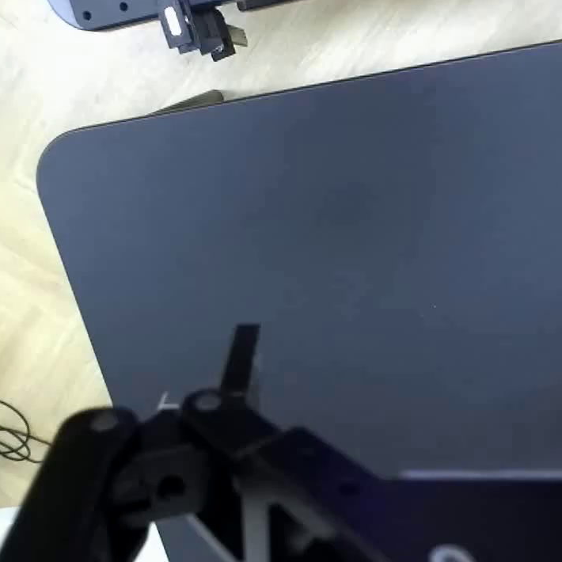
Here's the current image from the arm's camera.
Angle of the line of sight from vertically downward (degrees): 22
